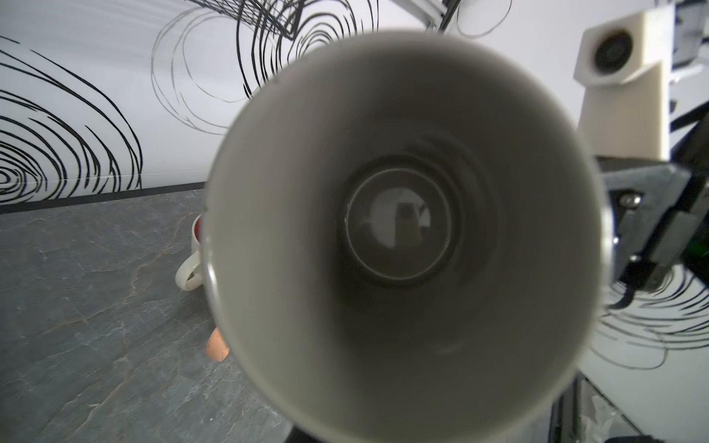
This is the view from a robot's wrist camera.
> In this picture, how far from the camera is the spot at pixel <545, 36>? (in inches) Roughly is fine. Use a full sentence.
From the viewpoint of this photo, the spot at pixel <545, 36> is 20 inches away.
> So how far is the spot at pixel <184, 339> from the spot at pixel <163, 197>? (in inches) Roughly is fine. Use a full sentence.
In the real scene, the spot at pixel <184, 339> and the spot at pixel <163, 197> are separated by 9 inches, point to point.
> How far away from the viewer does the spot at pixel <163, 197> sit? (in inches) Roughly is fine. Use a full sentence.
The estimated depth of the spot at pixel <163, 197> from the camera is 17 inches.
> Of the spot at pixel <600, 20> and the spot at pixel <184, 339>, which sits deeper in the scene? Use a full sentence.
From the camera's viewpoint, the farther of the spot at pixel <600, 20> and the spot at pixel <184, 339> is the spot at pixel <600, 20>.
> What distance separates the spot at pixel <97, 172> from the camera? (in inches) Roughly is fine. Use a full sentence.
The spot at pixel <97, 172> is at a depth of 15 inches.
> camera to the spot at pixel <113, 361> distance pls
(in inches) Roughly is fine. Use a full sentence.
The camera is separated from the spot at pixel <113, 361> by 10 inches.
